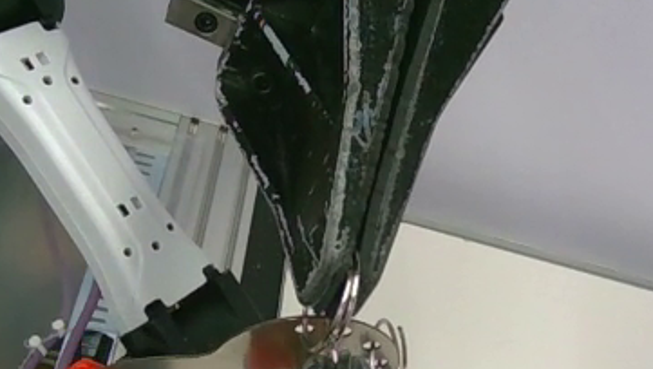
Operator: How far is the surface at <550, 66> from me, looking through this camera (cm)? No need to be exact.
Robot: 72 cm
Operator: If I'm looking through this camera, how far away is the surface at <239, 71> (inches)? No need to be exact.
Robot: 8 in
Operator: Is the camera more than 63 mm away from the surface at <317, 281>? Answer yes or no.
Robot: yes
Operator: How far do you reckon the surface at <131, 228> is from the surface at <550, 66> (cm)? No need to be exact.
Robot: 42 cm
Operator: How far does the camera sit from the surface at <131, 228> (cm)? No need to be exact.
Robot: 50 cm
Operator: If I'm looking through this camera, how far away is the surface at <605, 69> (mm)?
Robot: 716 mm
